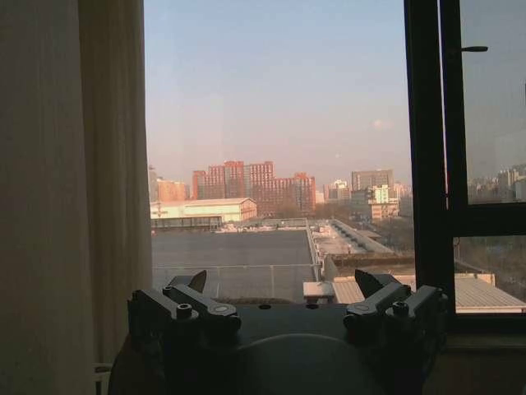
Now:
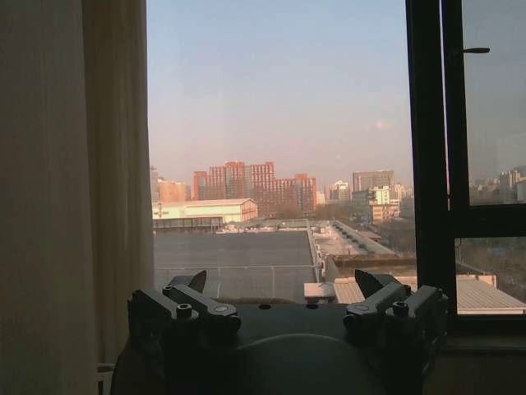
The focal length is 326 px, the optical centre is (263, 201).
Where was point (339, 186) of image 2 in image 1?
[337, 185]
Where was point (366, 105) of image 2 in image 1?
[365, 104]
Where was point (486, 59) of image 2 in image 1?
[484, 58]
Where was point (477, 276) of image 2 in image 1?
[476, 275]
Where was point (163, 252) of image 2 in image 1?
[161, 251]
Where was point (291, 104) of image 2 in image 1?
[290, 104]
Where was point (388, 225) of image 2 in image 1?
[387, 224]
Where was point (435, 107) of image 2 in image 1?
[433, 106]
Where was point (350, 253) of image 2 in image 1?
[349, 252]
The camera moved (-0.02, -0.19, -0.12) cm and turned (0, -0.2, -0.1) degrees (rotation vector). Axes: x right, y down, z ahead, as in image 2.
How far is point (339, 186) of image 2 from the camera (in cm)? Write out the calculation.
In image 1: (337, 185)
Lens distortion: small
With the camera's turn undone = (337, 185) rotated by (0, 0.2, 0.1) degrees = (338, 185)
Disparity in x = 338 − 339 = -1 px, too small to triangulate
Depth ≈ 136.9 cm
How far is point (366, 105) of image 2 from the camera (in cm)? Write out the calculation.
In image 1: (365, 104)
Lens distortion: small
With the camera's turn undone = (365, 104) rotated by (0, 0.2, 0.1) degrees = (366, 104)
Disparity in y = 104 − 105 = -1 px, too small to triangulate
Depth ≈ 133.9 cm
